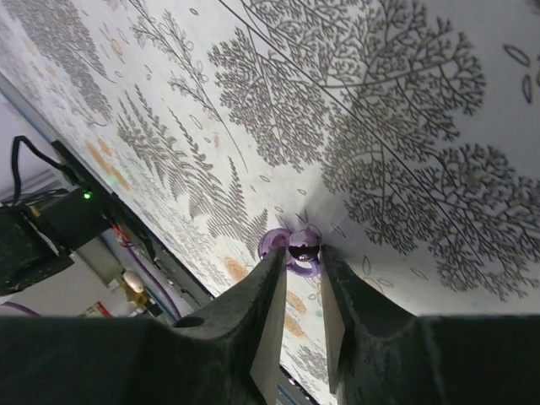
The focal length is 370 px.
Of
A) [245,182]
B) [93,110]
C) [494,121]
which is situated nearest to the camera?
[494,121]

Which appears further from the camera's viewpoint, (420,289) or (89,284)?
(89,284)

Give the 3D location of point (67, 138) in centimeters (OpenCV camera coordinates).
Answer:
(-23.0, -7.3, 44.0)

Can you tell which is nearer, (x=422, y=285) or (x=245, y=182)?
(x=422, y=285)

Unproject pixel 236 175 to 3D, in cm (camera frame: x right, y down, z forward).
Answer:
(-1.5, -1.2, 16.9)

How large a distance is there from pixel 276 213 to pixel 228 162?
3.2 cm

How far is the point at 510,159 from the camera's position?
0.07 meters

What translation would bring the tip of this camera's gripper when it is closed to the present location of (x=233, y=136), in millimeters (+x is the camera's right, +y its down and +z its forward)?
(-29, -47, 3)

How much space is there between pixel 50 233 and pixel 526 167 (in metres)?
0.48

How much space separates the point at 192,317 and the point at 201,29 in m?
0.10

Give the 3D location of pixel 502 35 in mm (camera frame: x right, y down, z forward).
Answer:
(41, -29, 60)

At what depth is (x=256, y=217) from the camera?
18.2 centimetres

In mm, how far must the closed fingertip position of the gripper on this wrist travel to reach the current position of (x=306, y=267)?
12

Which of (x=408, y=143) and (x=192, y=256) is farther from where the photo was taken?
(x=192, y=256)

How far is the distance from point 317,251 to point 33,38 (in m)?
0.28

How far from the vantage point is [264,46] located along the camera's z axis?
10.7 centimetres

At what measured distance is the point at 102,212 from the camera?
1.519 ft

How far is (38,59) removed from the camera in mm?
315

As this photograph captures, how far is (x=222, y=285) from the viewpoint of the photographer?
315 mm

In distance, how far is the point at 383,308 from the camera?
78 millimetres

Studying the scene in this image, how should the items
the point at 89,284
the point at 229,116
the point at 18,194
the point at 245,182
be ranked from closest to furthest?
the point at 229,116
the point at 245,182
the point at 18,194
the point at 89,284

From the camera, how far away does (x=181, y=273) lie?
0.42 m

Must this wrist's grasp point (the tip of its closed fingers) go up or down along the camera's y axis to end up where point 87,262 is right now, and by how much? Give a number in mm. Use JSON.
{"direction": "down", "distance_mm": 125}

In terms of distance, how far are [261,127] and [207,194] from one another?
0.294ft

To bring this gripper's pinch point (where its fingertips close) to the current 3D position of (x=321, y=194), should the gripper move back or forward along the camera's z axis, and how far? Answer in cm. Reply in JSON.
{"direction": "back", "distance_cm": 1.9}

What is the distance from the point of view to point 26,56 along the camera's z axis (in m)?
0.34
